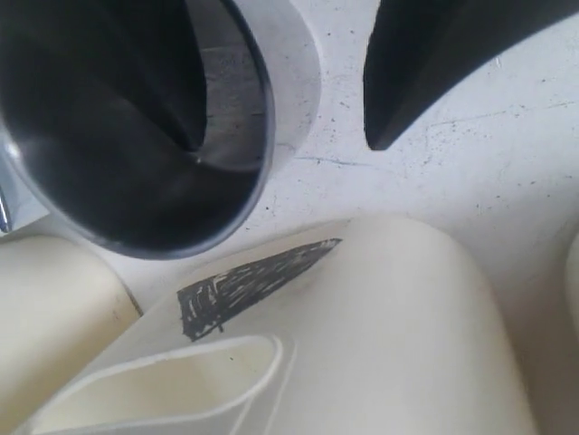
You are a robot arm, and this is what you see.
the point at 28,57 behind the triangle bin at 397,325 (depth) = 2 cm
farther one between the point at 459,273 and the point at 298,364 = The point at 459,273
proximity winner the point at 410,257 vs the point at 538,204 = The point at 410,257
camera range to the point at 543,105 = 16 cm
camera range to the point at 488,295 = 17 cm
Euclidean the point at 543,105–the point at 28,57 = 16 cm
